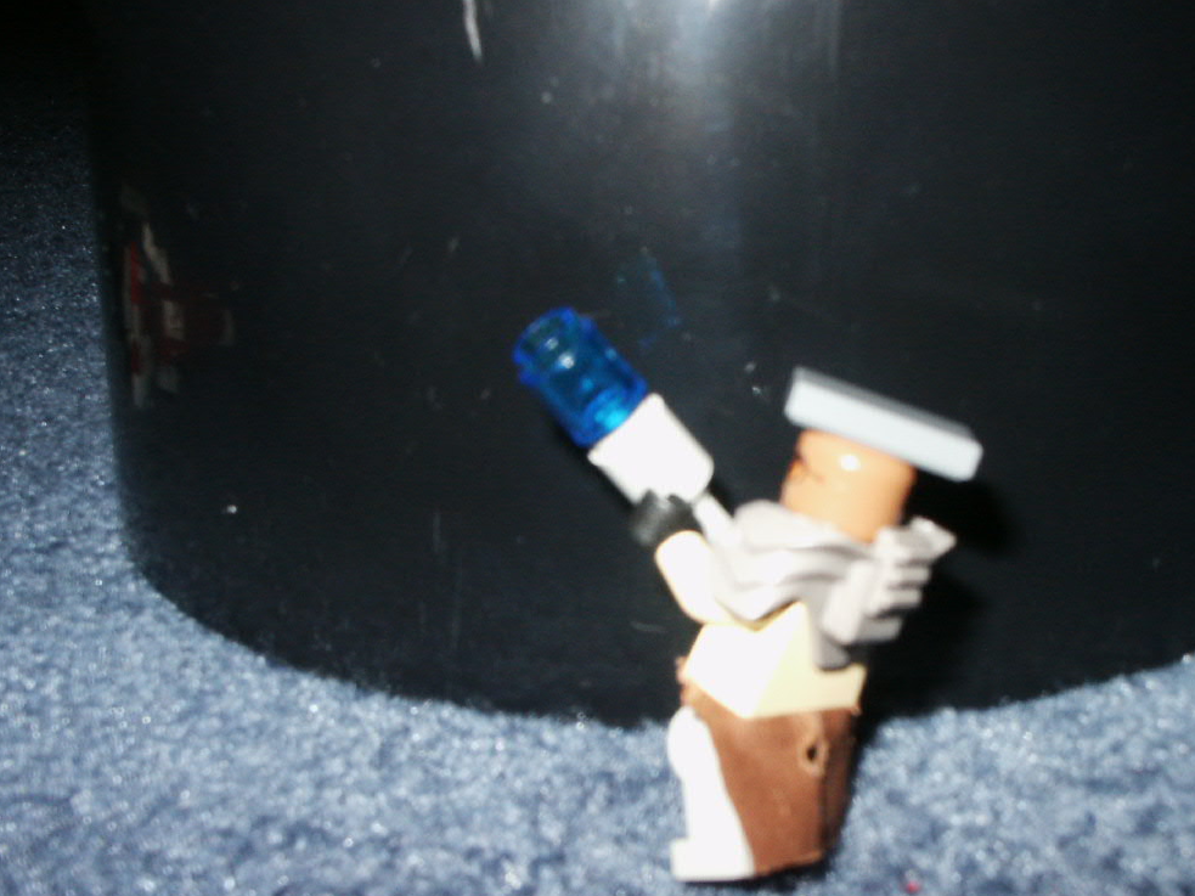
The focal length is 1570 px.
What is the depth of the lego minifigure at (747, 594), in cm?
13.7
